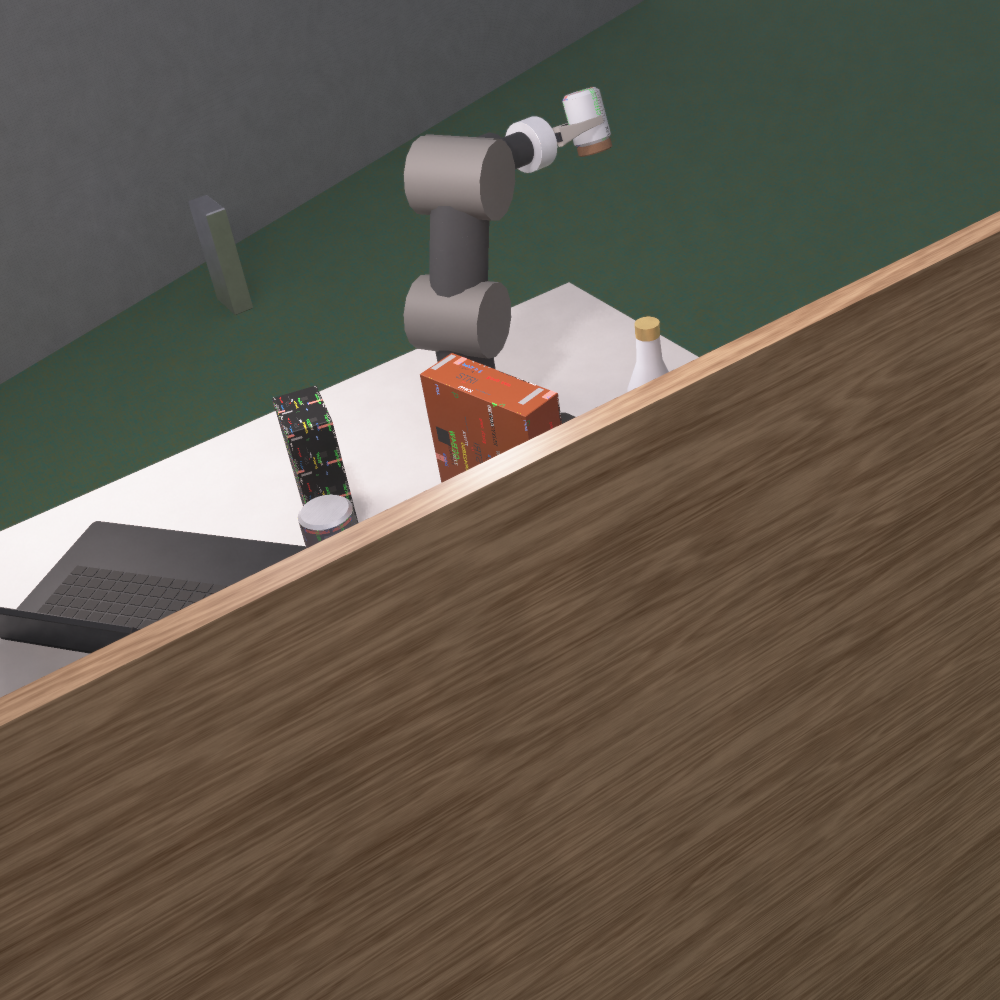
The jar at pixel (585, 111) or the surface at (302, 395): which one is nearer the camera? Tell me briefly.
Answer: Closer: the surface at (302, 395)
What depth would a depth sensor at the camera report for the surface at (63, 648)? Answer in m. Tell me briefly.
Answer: 1.55 metres.
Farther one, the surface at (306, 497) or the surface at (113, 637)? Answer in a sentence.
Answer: The surface at (306, 497) is deeper.
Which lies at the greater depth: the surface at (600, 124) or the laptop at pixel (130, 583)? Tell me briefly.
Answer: The surface at (600, 124), I'd say.
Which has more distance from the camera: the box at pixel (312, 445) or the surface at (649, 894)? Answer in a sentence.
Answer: I'd go with the box at pixel (312, 445).
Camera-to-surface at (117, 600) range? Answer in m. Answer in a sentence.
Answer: That's 1.60 metres.
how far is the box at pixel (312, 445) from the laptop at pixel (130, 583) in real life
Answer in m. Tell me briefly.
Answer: Estimated: 0.30 metres.
